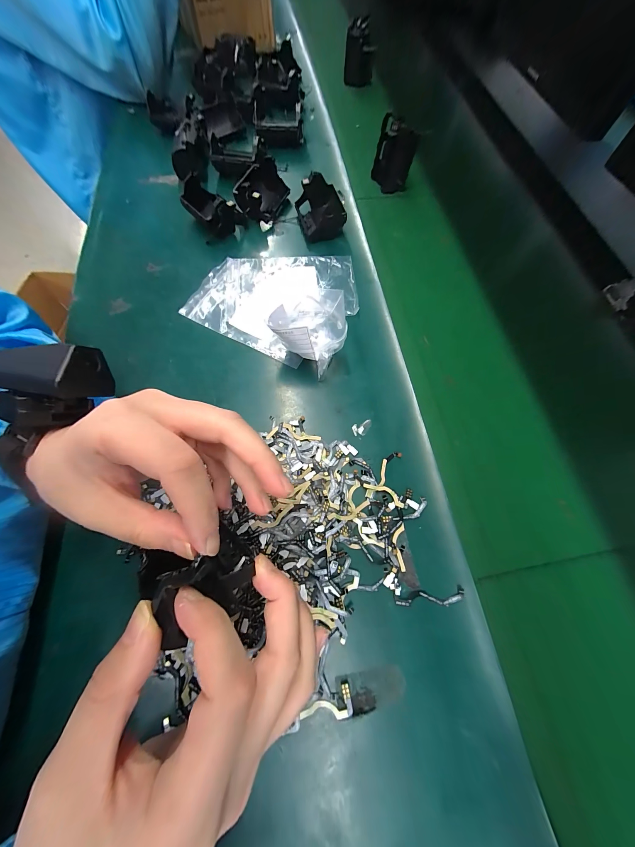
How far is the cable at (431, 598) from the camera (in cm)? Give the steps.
Endpoints: (394, 600), (464, 595)
True span ≈ 5.3 cm
Apparent span = √((464 - 394)² + (600 - 595)²) = 70 px
Focal length ≈ 270 px
Depth = focal length × true span / apparent span = 270 × 5.3 / 70 = 20.4 cm
